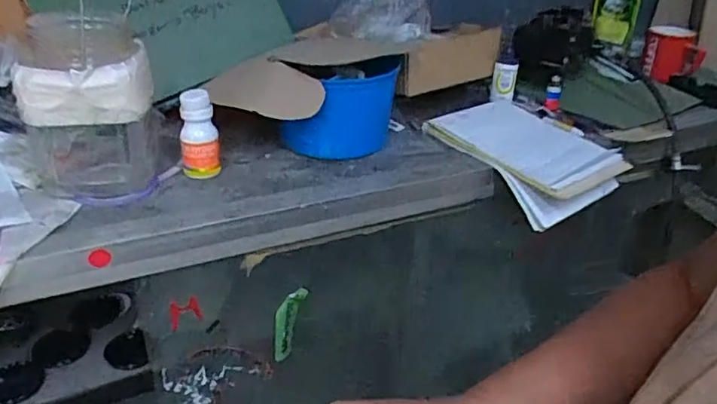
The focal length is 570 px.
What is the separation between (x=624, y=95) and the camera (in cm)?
94.6

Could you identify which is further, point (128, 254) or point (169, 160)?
point (169, 160)

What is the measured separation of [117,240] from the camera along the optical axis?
0.524 meters

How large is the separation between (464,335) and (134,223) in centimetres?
55.7

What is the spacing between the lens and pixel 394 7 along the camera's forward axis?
2.575 ft

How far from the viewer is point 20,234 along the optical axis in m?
0.520

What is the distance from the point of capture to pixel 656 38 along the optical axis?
1018 mm

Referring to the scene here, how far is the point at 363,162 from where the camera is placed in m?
0.693

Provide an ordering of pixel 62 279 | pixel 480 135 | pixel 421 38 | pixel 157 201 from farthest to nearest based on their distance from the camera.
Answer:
pixel 421 38
pixel 480 135
pixel 157 201
pixel 62 279

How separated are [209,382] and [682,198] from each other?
92.2 cm

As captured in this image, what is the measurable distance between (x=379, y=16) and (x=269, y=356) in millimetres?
471

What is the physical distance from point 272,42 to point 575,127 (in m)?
0.457

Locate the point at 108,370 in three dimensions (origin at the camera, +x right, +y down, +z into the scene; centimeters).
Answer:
(-29.5, 19.8, 66.6)

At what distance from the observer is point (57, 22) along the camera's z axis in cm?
54.2

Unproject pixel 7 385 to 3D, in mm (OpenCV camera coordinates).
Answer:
(-397, 207, 638)

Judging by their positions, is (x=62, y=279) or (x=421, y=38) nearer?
(x=62, y=279)

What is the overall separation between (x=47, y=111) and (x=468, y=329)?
0.662 metres

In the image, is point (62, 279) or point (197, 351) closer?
point (62, 279)

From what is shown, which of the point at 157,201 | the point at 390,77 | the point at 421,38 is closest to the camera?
the point at 157,201

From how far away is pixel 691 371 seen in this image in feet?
0.840

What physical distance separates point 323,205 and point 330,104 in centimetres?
11.9

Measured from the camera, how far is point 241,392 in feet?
2.538

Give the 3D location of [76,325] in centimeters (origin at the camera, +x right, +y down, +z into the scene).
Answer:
(-36.5, 16.0, 73.2)
